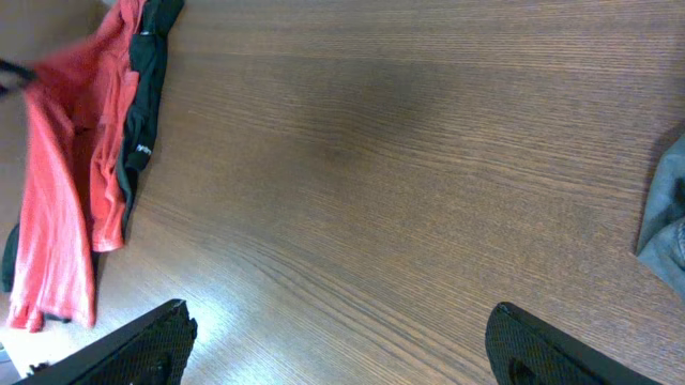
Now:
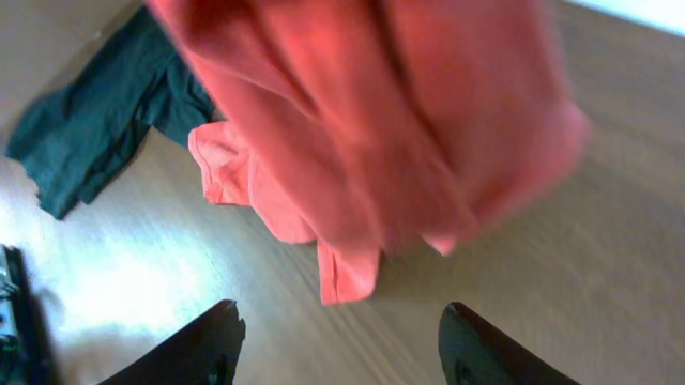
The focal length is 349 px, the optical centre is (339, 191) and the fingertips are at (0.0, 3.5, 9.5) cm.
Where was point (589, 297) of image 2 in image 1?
[473, 173]
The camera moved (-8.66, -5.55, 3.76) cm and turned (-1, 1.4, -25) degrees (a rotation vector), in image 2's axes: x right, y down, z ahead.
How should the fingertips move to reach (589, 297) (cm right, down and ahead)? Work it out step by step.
Same point in image 1: (473, 173)
Lens distortion: small
With the camera's turn undone = (473, 173) rotated by (1, -1.4, 25) degrees = (460, 223)
Parallax in x = 460 - 589 = -129 px
Pixels from centre = 460 - 339 = 121 px
Depth = (focal length × move right - pixels from centre × move ahead) / parallax = (349 × (-8.66) - 121 × 3.76) / (-129) = (-3022.34 - 454.96) / (-129) = -3477.3 / (-129) = 27.0 cm
Right of the camera ≈ 19.6 cm
Down from the camera ≈ 8.3 cm
Offset = (right, down, depth) - fingertips = (19.6, 8.3, 27.0) - (0.0, 3.5, 9.5) = (19.6, 4.8, 17.5) cm
If I closed now, would that point be between the fingertips? no
